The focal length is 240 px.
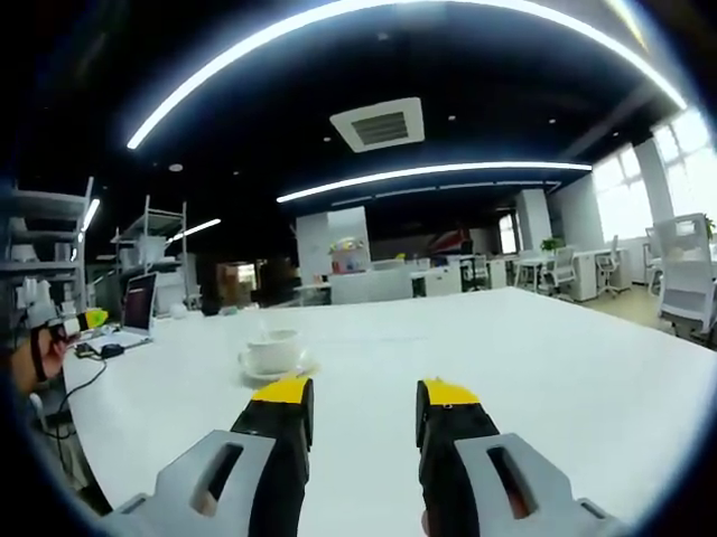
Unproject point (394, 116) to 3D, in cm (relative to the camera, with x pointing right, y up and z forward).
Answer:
(32.4, 162.2, 210.6)

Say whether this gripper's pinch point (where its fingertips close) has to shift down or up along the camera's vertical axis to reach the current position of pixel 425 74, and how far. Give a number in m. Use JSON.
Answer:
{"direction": "up", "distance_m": 1.912}

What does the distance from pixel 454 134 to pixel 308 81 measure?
6.782ft

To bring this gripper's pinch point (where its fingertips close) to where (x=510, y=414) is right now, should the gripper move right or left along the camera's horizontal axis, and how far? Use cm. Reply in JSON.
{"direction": "right", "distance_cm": 14.6}

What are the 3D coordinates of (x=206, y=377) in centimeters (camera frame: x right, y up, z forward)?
(-30.4, -20.7, 34.8)

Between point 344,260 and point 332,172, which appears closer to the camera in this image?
point 332,172

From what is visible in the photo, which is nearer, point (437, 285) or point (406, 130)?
point (406, 130)

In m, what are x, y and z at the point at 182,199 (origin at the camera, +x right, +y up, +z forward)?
(-3.363, 1.311, 3.279)

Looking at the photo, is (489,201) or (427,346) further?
(489,201)

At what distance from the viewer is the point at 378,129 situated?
2.332 metres

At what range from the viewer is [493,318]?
0.561 m

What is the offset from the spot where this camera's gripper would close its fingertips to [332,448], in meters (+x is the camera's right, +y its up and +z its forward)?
(-0.043, -0.122, 0.058)

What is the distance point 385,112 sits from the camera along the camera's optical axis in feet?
6.607

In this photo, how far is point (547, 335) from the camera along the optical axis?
1.162 feet

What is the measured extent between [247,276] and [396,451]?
5817mm

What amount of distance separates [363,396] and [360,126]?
263.5 centimetres

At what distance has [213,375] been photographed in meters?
0.362

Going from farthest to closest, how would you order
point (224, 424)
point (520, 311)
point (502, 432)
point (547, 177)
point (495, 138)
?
point (547, 177), point (495, 138), point (520, 311), point (224, 424), point (502, 432)

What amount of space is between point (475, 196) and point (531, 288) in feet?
8.643

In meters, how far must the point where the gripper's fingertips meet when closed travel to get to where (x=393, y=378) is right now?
0.238

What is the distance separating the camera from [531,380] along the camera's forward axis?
231 mm

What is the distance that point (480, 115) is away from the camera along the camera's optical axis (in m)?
2.216

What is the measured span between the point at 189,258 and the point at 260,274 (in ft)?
6.396

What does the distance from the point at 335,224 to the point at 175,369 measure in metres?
4.257

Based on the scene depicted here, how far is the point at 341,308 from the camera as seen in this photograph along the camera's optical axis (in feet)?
3.590

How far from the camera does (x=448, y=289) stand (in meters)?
3.138

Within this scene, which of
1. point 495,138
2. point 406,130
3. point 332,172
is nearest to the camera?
point 406,130
